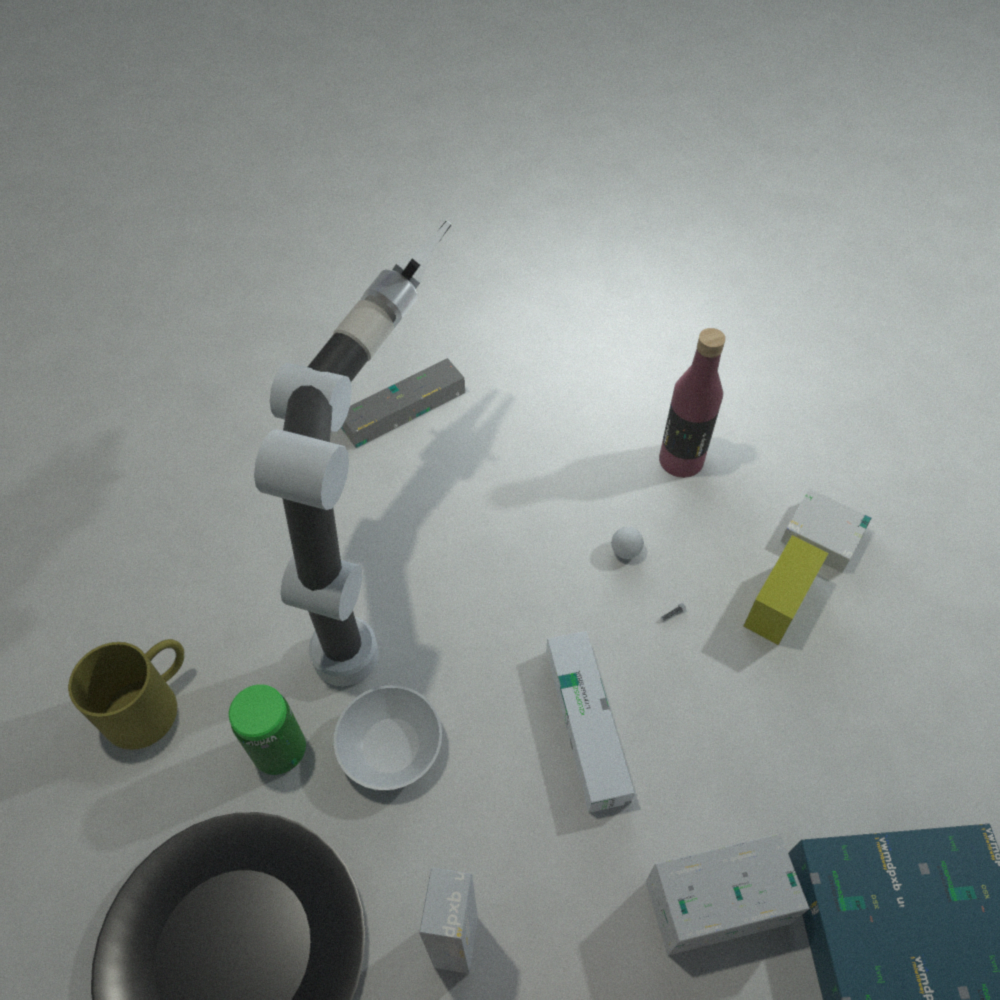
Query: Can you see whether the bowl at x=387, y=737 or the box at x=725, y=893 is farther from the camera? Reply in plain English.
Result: Of the bowl at x=387, y=737 and the box at x=725, y=893, the one farther from the camera is the bowl.
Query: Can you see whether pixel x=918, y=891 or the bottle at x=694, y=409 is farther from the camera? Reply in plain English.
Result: Of pixel x=918, y=891 and the bottle at x=694, y=409, the one farther from the camera is the bottle at x=694, y=409.
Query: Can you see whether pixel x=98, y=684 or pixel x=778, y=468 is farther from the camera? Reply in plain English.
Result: Of pixel x=98, y=684 and pixel x=778, y=468, the one farther from the camera is pixel x=778, y=468.
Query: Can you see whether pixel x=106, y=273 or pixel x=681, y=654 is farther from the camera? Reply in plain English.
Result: Of pixel x=106, y=273 and pixel x=681, y=654, the one farther from the camera is pixel x=106, y=273.
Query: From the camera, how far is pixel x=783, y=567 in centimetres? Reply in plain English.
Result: Looking through the camera, pixel x=783, y=567 is about 108.4 cm away.
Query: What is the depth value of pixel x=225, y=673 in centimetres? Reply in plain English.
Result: Pixel x=225, y=673 lies at roughly 108.8 cm from the camera.
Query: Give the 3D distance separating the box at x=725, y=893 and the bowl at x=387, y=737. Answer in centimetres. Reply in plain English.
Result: Between the box at x=725, y=893 and the bowl at x=387, y=737, the distance is 38.6 cm.
